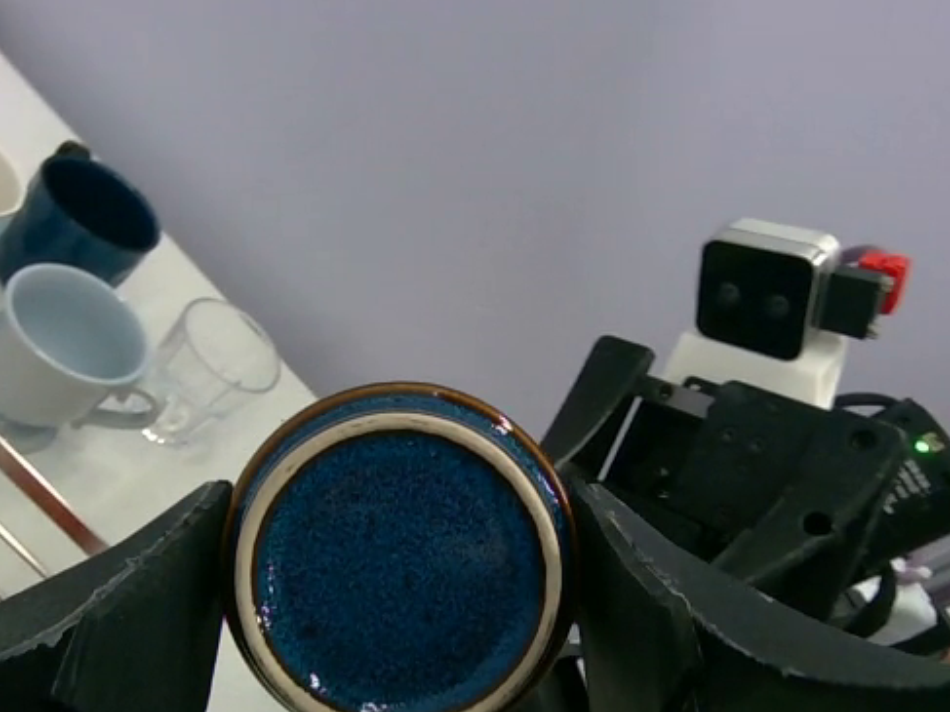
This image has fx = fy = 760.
1. With the gripper opened to 30 mm, will the navy mug @ <400, 556> fit between the fingers?
Nope.
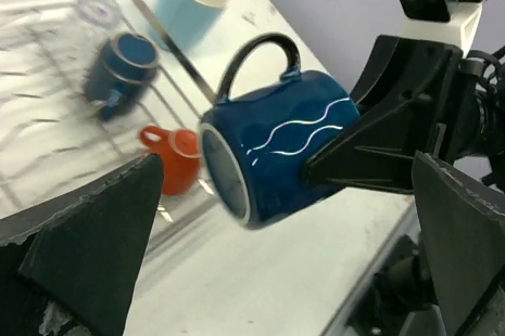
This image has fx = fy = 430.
2. With the gripper opened to 80 mm, will the small dark blue cup @ <122, 74> fit between the fingers?
Yep.
